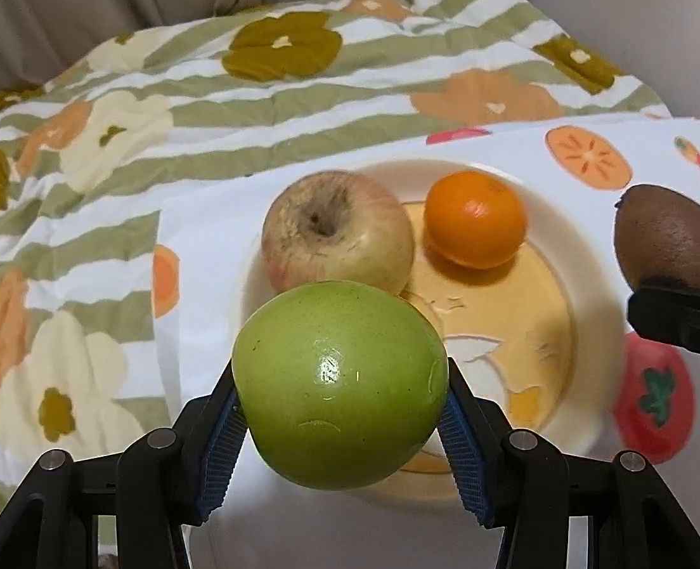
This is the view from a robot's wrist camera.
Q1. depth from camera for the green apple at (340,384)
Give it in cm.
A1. 7.7 cm

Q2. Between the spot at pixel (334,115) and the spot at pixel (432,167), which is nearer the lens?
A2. The spot at pixel (432,167)

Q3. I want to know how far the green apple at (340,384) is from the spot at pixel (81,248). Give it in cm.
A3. 59.4 cm

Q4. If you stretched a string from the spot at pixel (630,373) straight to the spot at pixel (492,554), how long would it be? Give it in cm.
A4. 12.9 cm

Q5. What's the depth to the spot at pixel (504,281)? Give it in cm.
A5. 21.2 cm

